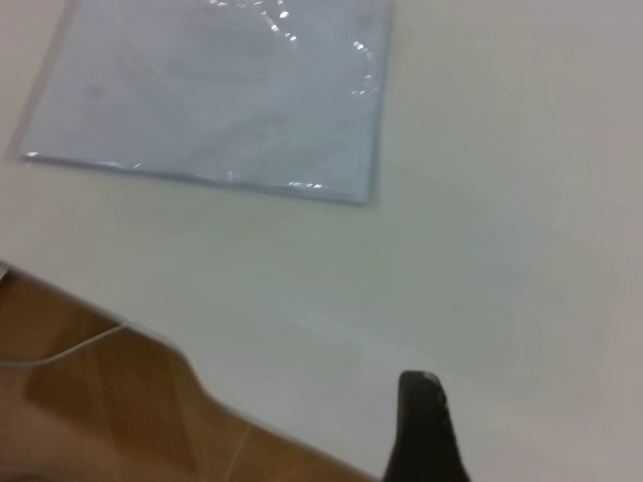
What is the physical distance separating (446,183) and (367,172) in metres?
0.07

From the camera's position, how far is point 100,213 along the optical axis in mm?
509

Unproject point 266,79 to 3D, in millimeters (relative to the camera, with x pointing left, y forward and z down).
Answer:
(46, 574, -156)

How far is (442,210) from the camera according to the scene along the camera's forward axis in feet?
1.73

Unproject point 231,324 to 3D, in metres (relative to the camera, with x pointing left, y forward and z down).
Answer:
(0.065, 0.474, 0.061)

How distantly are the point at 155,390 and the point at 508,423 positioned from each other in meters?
0.90

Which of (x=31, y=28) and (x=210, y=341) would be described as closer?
(x=210, y=341)

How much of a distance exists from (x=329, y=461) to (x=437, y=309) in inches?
5.69

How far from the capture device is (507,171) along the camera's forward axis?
1.796 ft

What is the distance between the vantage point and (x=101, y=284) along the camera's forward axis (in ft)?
1.58

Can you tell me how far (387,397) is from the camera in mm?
457

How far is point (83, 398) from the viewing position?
1210 mm

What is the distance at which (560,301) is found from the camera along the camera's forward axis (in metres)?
0.50

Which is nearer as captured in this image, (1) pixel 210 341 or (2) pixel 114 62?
(1) pixel 210 341

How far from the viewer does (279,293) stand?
1.598ft

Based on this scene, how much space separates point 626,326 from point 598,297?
0.099 ft

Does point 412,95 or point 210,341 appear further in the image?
point 412,95

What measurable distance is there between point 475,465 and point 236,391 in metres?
0.18

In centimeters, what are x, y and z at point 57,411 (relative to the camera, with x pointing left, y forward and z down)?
(50.2, 119.9, 32.1)

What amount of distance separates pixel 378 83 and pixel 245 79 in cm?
12.5

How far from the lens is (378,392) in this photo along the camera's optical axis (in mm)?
458
